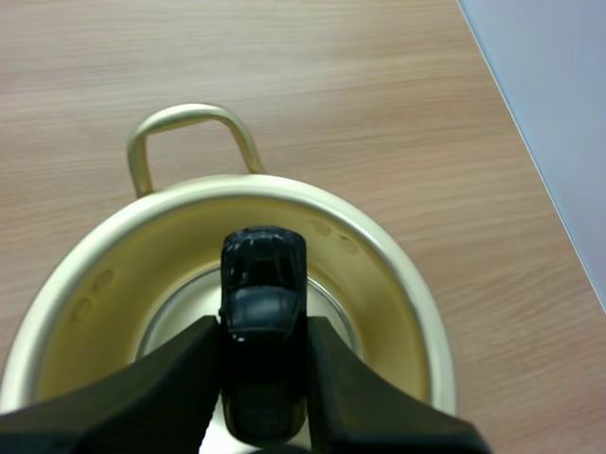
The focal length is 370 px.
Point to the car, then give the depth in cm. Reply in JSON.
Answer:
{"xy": [264, 283], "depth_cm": 11.1}

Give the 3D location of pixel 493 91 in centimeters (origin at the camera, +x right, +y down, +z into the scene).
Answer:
(15.0, -11.1, 28.8)

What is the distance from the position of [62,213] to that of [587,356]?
330 mm

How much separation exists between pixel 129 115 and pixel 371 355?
0.724ft

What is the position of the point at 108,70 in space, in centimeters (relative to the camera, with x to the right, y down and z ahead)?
(-14.2, -11.6, 26.3)

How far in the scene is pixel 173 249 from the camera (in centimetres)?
17.7

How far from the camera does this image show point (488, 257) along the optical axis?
23.6 centimetres

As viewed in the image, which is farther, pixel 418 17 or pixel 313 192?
pixel 418 17

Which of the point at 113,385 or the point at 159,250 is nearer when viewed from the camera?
the point at 113,385

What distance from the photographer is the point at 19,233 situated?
217 mm

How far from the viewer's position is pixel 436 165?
0.848 ft

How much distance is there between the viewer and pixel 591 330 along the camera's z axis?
0.224m

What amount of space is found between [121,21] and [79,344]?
0.251 meters

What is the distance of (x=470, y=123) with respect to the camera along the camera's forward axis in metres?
0.276

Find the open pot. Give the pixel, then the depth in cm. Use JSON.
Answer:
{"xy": [105, 283], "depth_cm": 15.4}

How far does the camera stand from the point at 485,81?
291 mm

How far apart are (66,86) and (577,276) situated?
0.369 metres

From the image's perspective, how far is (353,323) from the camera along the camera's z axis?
199mm

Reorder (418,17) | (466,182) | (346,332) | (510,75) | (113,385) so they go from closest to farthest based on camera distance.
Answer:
1. (113,385)
2. (346,332)
3. (466,182)
4. (510,75)
5. (418,17)
